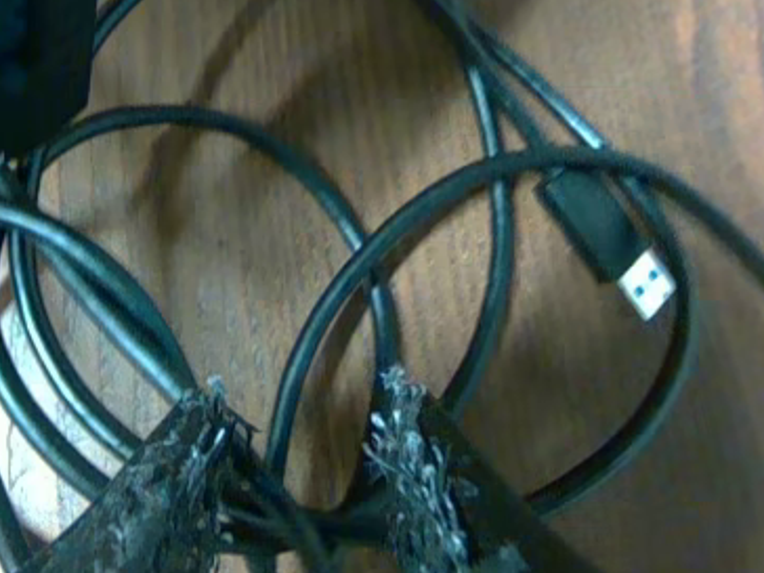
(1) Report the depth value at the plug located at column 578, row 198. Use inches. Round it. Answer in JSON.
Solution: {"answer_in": 6}
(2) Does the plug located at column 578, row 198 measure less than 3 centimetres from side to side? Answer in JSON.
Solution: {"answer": true}
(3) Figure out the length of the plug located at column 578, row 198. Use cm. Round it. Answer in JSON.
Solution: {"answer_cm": 4}
